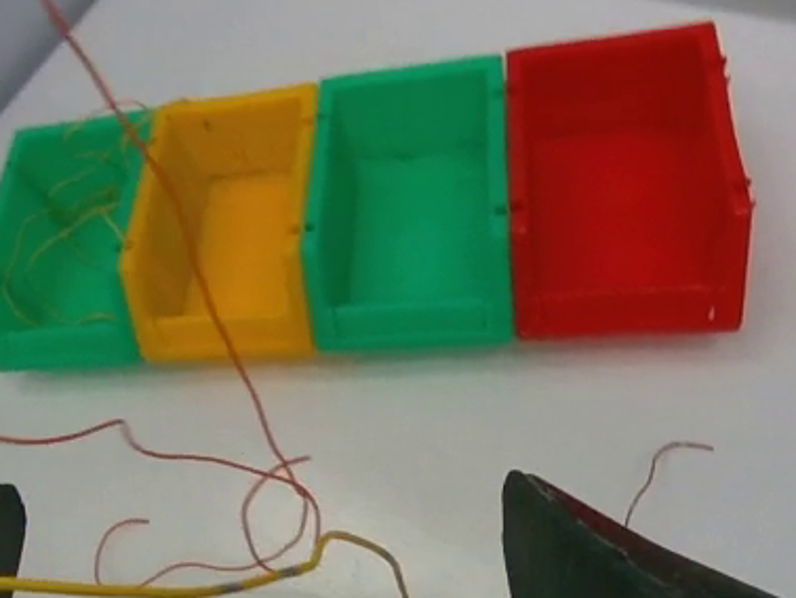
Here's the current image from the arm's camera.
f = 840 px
Input: Tell me the width of the red plastic bin at (628, 182) in the real world. (in millimeters)
Output: 120 mm.
Input: Can you tell how far the yellow bin at (234, 156) is from the camera, in millimeters?
Output: 617 mm.
Input: Please tell me the depth of the red plastic bin at (628, 182) as seen from the camera. (in millimeters)
Output: 536 mm.
